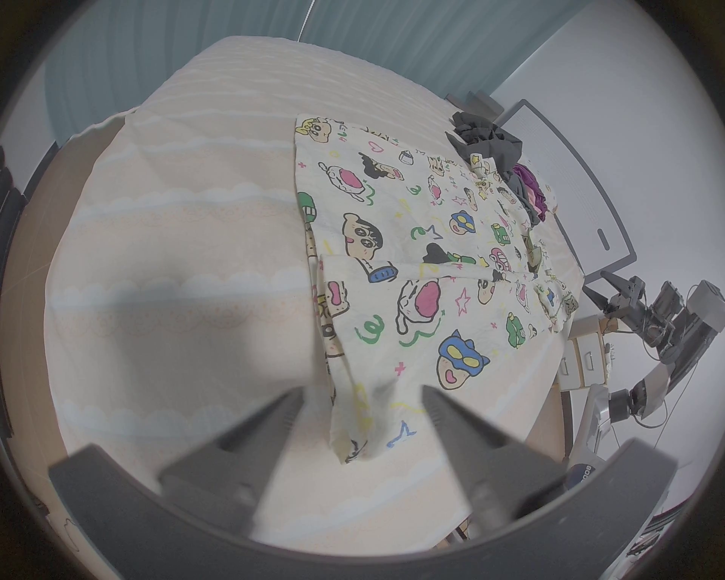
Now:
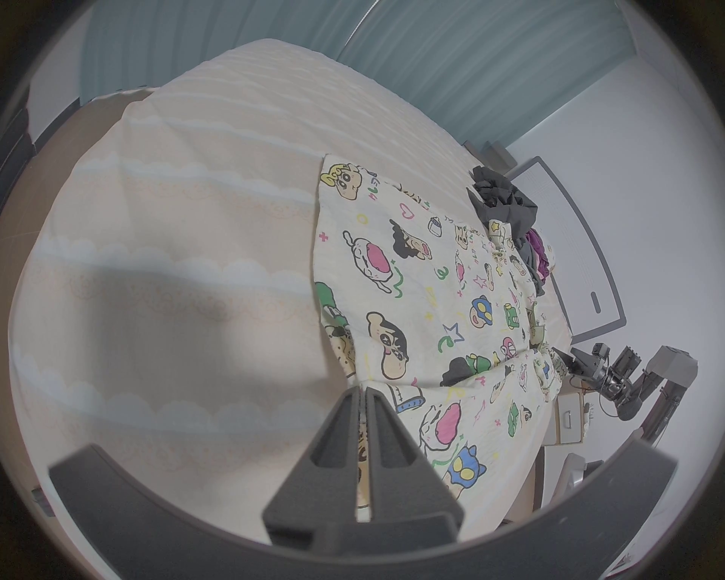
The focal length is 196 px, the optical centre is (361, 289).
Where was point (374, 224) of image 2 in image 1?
[345, 157]
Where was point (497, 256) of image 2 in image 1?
[480, 185]
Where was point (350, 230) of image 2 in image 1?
[324, 161]
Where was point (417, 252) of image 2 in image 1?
[387, 173]
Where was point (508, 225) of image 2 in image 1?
[491, 160]
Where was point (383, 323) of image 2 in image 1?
[359, 221]
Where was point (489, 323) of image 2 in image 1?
[472, 231]
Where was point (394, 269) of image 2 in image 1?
[366, 185]
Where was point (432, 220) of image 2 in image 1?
[402, 153]
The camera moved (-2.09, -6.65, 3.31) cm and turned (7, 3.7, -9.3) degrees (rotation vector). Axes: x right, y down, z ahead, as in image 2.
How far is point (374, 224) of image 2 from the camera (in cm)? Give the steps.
Match in image 1: (345, 157)
Lens distortion: too large to triangulate
Estimated depth ≈ 17.6 cm
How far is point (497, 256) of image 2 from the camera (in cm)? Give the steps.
Match in image 1: (480, 185)
Lens distortion: too large to triangulate
Estimated depth ≈ 36.2 cm
